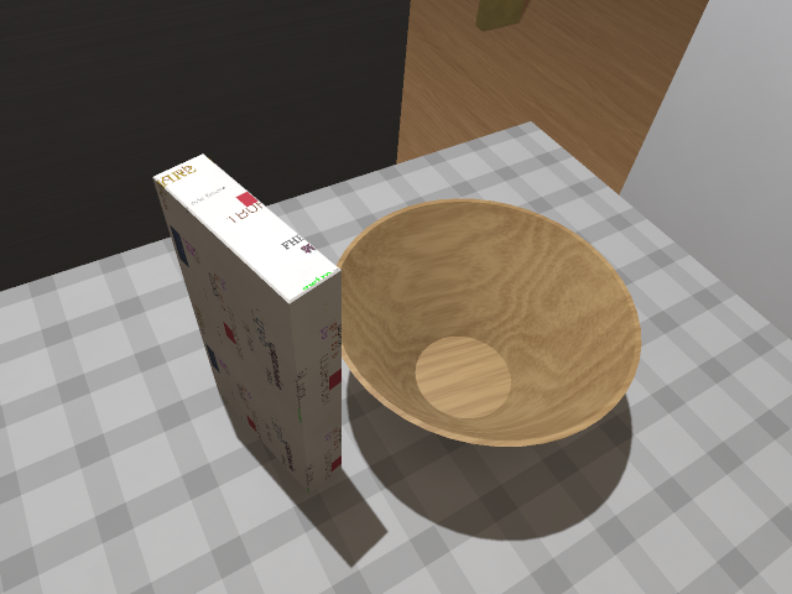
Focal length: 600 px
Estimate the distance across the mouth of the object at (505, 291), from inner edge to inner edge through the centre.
0.186 meters.
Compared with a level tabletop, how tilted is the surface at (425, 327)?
55 deg.
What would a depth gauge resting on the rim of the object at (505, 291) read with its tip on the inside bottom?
0.084 meters.
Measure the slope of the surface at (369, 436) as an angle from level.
0 deg.
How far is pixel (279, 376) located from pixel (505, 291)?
0.211 meters.
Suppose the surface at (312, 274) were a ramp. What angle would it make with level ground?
0 deg.
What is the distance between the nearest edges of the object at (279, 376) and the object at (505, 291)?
0.014 meters.
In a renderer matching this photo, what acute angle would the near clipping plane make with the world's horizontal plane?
40 deg.
